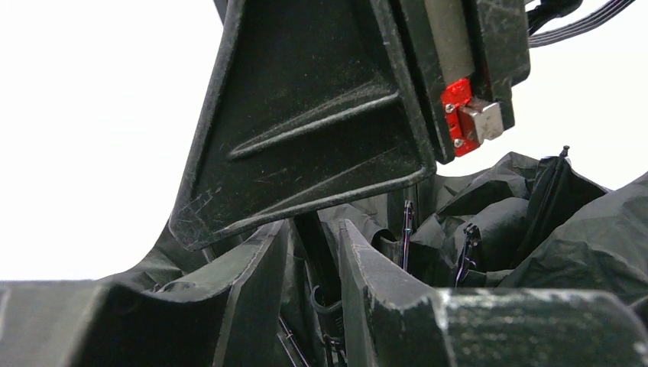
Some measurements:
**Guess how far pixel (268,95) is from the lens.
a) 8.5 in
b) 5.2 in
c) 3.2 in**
c)

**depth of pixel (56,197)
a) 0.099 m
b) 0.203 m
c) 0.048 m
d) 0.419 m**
d)

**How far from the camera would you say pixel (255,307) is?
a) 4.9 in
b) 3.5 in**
b)

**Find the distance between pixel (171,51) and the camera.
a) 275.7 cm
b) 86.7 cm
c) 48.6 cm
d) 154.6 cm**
c)

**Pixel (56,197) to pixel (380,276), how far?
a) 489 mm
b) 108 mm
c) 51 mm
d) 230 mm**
a)

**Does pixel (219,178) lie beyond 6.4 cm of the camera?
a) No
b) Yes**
b)

